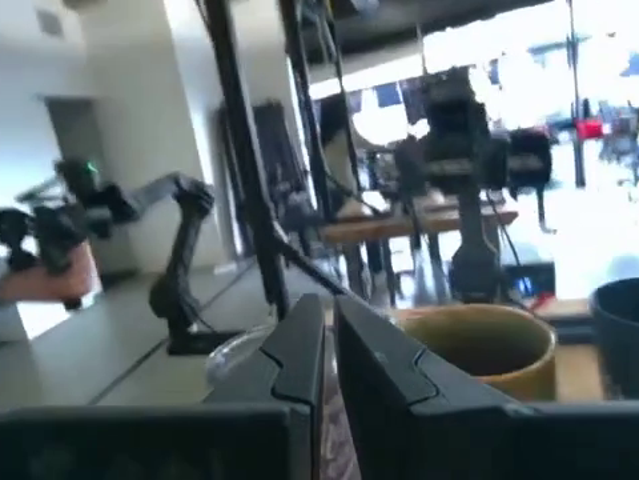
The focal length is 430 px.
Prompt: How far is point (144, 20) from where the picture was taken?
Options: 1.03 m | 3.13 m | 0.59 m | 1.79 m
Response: 3.13 m

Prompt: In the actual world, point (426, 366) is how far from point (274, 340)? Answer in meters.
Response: 0.03 m

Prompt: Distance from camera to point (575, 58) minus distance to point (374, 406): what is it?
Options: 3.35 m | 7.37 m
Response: 3.35 m

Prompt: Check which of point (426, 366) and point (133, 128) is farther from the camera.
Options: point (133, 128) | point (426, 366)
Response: point (133, 128)

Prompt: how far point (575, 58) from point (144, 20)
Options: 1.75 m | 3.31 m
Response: 3.31 m

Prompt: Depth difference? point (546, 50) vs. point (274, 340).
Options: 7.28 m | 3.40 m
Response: 3.40 m

